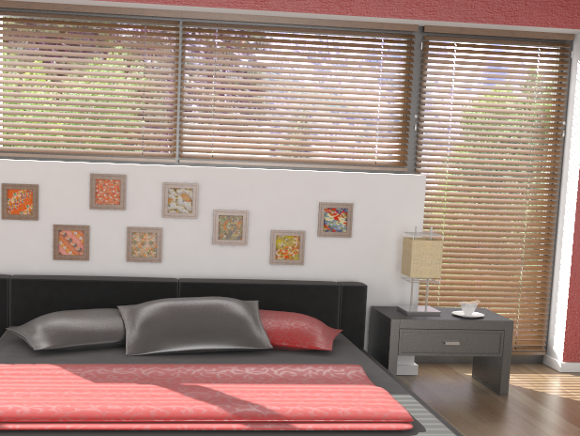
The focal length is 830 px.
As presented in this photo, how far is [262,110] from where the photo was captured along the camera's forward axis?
16.6ft

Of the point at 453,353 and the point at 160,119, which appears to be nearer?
the point at 453,353

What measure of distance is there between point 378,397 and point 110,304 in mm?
1877

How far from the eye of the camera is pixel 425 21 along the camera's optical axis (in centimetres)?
504

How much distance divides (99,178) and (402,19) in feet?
6.53

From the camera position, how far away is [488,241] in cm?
536

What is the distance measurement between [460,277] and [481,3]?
65.6 inches

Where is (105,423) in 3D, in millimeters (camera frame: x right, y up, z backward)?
(-633, -704, -2795)

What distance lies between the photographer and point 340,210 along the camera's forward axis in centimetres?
490

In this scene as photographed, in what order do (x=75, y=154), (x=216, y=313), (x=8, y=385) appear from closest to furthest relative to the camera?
(x=8, y=385) → (x=216, y=313) → (x=75, y=154)

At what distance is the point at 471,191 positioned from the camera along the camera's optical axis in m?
5.31

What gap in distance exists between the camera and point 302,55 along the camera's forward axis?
5064 millimetres

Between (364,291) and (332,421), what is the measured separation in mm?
1869

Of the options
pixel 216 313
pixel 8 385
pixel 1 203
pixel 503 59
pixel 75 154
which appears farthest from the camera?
pixel 503 59

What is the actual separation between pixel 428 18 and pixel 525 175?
3.87ft

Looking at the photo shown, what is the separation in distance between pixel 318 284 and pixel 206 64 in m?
1.49

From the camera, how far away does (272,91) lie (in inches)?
202

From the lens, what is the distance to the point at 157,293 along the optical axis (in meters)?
4.56

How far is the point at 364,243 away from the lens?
4.94 meters

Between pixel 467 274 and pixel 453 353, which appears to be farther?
pixel 467 274

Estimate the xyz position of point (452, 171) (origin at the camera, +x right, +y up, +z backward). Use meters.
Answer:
(1.01, 0.29, -5.29)

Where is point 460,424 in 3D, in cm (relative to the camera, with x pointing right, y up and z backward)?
(84, -101, -410)

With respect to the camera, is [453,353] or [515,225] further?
[515,225]
